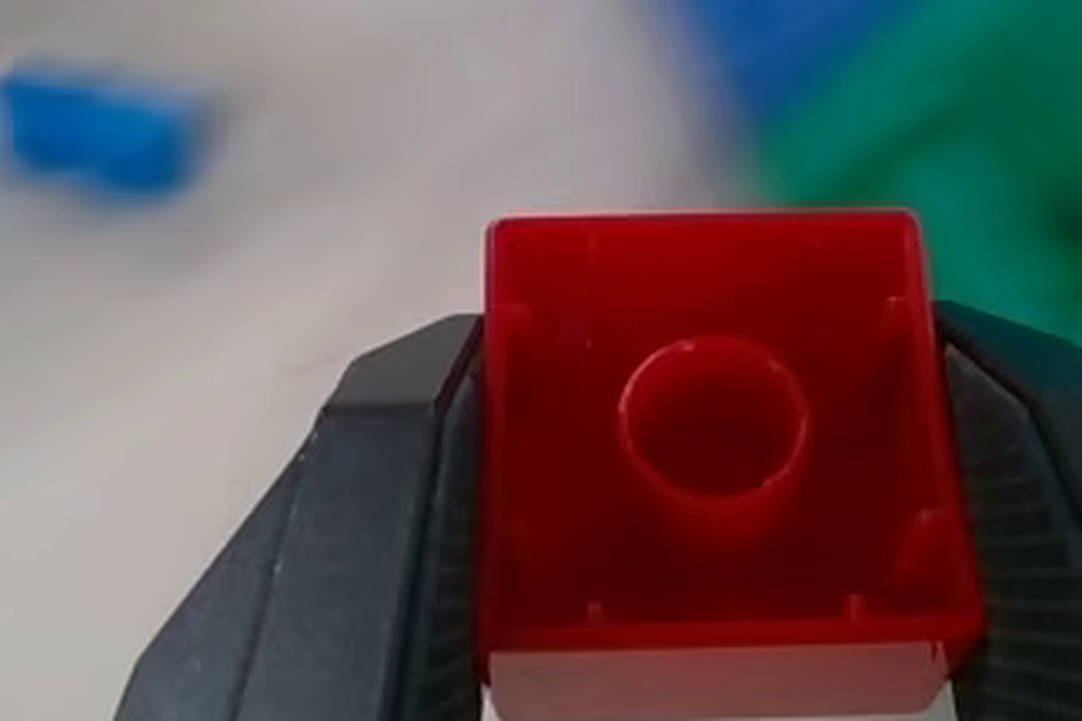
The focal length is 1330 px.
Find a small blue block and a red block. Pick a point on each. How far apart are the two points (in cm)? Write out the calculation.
Small blue block: at (125, 138), depth ≈ 21.6 cm
Red block: at (726, 532), depth ≈ 8.4 cm
Difference across the image ≈ 9.7 cm
Depth difference = 21.6 - 8.4 = 13.2 cm
Straight-line distance = √(difference across the image² + depth difference²) = √(9.7² + 13.2²) = 16.4 cm
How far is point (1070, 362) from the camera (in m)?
0.08
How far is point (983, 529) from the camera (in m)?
0.08
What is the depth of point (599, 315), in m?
0.09
